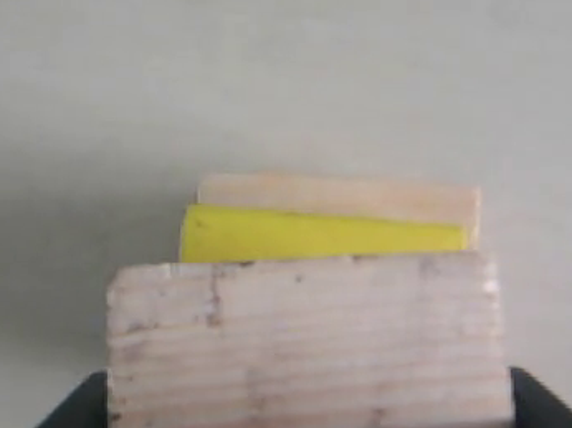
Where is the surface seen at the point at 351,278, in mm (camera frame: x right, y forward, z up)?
(8, 102, -8)

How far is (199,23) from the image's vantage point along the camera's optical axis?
32.3cm

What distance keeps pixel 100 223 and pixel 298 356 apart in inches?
9.40

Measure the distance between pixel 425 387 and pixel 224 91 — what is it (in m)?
0.24

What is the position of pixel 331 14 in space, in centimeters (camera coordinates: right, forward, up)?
(1.8, 31.6, 7.8)

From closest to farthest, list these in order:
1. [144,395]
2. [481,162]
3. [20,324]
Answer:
[144,395] → [481,162] → [20,324]

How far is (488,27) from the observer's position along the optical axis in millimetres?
307

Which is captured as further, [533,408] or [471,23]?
[471,23]

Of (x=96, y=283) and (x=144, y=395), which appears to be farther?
(x=96, y=283)

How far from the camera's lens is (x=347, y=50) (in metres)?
0.31

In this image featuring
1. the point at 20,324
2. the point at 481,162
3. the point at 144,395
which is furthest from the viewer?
the point at 20,324

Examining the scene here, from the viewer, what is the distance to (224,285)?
10.2 cm

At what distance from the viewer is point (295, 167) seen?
1.035 feet

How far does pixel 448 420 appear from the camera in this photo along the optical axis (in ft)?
0.32

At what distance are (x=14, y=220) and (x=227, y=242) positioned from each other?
18.4 cm

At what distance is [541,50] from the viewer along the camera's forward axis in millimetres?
304

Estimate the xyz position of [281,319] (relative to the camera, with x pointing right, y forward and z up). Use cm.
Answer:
(-0.1, 10.1, -1.3)

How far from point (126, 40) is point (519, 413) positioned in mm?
261

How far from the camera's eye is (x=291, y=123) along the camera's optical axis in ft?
1.04

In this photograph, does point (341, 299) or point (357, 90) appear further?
point (357, 90)

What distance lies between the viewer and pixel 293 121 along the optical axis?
31.6cm
